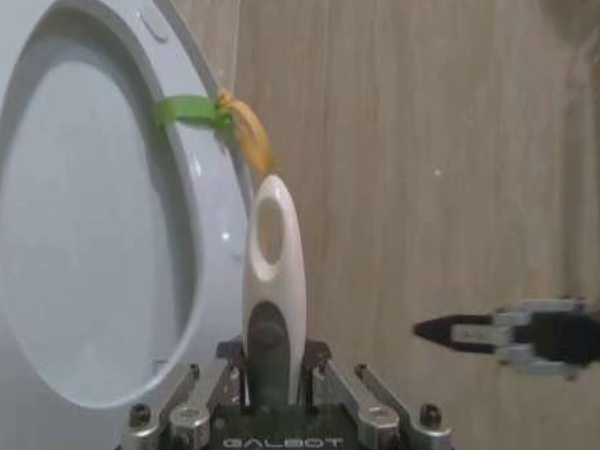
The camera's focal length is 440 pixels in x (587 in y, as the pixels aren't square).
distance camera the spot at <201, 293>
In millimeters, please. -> 432 mm
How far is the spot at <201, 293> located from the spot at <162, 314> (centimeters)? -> 6.6 cm
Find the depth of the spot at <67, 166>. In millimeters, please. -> 411 mm
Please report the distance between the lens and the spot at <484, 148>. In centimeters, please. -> 69.2 cm
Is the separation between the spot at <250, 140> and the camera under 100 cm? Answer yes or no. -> yes
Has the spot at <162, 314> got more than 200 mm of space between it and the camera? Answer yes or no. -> yes
